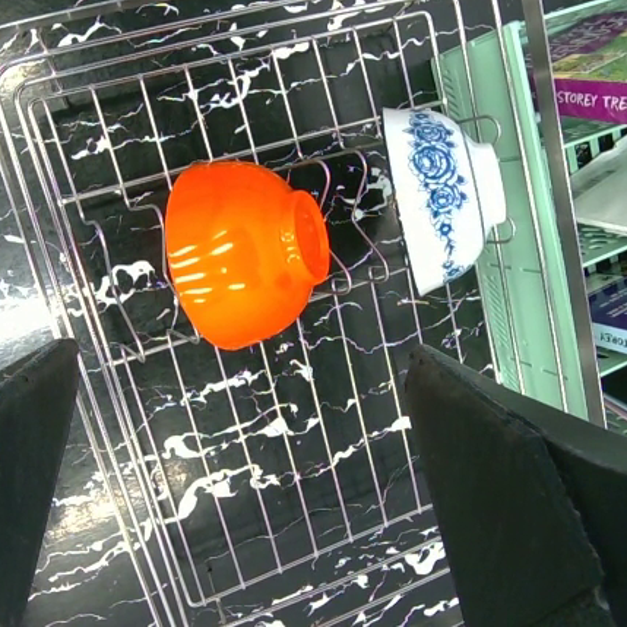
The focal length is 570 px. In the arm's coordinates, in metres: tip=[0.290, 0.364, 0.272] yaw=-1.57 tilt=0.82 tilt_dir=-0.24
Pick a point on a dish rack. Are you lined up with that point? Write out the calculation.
Dish rack: pixel (259, 466)
Where the gripper would land if lowered straight down: (150, 280)
Error right in the image: about 0.081 m
Error up in the image: about -0.145 m
Image right, in the arm's axes = (cos(yaw), sin(yaw)) = (cos(-1.57), sin(-1.57)) = (0.001, -1.000)
Image up, in the arm's axes = (-sin(yaw), cos(yaw)) = (1.000, 0.001)
Move = error right * image right + error up * image up = 0.081 * (0.001, -1.000) + (-0.145) * (1.000, 0.001) = (-0.145, -0.081) m
Target = tip + move = (0.290, 0.364) + (-0.145, -0.081) = (0.145, 0.283) m
Length of the move = sqrt((-0.145)^2 + (-0.081)^2) = 0.166 m
Lined up (within 0.02 m)? 0.166 >= 0.02, so no
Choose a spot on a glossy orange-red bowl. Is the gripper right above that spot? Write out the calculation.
Glossy orange-red bowl: pixel (246, 236)
Where the gripper would land if lowered straight down: (150, 280)
Error right in the image: about 0.040 m
Error up in the image: about 0.031 m
Image right, in the arm's axes = (cos(yaw), sin(yaw)) = (cos(-1.57), sin(-1.57)) = (0.001, -1.000)
Image up, in the arm's axes = (-sin(yaw), cos(yaw)) = (1.000, 0.001)
Move = error right * image right + error up * image up = 0.040 * (0.001, -1.000) + 0.031 * (1.000, 0.001) = (0.031, -0.040) m
Target = tip + move = (0.290, 0.364) + (0.031, -0.040) = (0.321, 0.324) m
Length of the move = sqrt(0.031^2 + (-0.040)^2) = 0.051 m
Lined up (within 0.02 m)? 0.051 >= 0.02, so no
